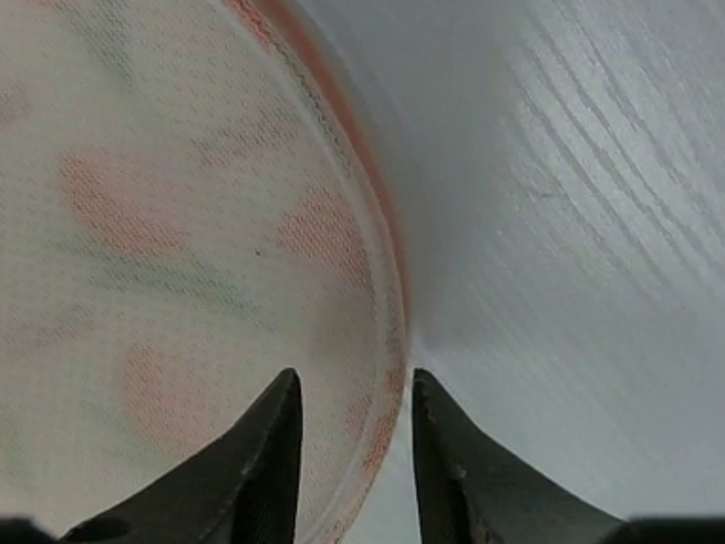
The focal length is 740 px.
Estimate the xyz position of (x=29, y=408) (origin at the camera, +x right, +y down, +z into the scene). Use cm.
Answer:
(-8.0, 3.3, 17.6)

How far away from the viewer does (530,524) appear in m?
0.074

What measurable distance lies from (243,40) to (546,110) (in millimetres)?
59

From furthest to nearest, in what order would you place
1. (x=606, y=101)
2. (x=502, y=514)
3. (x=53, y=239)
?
(x=53, y=239) → (x=606, y=101) → (x=502, y=514)

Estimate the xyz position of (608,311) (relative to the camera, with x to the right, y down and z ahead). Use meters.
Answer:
(0.051, 0.008, 0.153)

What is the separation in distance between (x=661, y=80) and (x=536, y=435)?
7.9 cm

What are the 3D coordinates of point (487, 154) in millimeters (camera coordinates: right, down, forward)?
(24, -23, 144)

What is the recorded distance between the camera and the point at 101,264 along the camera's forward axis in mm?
160

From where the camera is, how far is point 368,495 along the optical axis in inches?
6.92

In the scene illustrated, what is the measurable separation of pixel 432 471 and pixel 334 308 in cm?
5.7

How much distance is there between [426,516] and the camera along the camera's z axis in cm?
12.1

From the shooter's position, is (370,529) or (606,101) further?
(370,529)

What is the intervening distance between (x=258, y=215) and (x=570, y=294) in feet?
0.218

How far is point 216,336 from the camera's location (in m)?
0.164

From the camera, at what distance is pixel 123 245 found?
0.158 metres

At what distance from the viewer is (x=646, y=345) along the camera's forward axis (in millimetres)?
155

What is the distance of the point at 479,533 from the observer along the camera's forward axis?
0.072m

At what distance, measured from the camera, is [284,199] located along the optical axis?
0.495ft

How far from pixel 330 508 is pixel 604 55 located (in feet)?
0.382

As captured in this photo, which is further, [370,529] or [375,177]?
[370,529]

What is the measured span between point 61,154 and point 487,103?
0.285 ft

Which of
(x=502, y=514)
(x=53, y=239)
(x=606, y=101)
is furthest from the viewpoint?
(x=53, y=239)

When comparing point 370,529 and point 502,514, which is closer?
point 502,514
